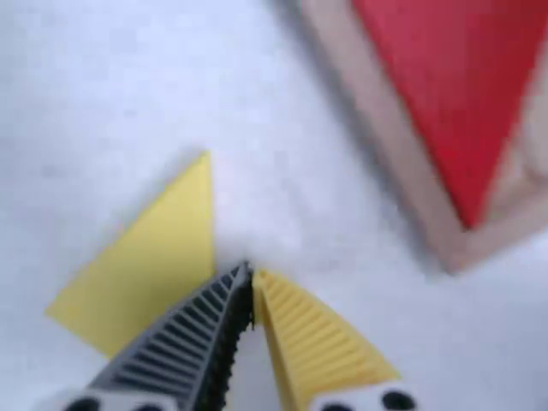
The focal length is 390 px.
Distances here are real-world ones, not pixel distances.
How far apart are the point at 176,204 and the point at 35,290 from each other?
5.9cm

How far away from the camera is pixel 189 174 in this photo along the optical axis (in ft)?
0.361

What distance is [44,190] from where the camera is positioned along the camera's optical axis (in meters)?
0.116

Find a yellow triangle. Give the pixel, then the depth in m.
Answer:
(146,266), 0.121 m

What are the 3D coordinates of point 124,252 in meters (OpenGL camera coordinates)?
(-0.043, -0.016, -0.119)

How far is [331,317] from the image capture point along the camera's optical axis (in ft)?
0.338

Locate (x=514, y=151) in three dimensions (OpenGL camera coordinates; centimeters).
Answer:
(6.8, 1.3, -10.7)

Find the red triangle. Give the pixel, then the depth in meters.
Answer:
[445, 112], 0.097 meters

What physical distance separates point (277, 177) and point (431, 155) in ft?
0.138

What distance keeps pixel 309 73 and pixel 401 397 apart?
0.259 ft

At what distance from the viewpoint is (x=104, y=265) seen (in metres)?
0.121

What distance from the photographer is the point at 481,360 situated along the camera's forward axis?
0.439 feet

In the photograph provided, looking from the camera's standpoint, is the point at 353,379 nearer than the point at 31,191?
Yes

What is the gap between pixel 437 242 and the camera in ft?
0.366

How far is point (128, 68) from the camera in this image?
0.340ft

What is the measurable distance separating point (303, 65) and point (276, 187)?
0.035 meters

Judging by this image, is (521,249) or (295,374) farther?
(521,249)

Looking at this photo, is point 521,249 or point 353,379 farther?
point 521,249

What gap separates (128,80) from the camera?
0.344ft
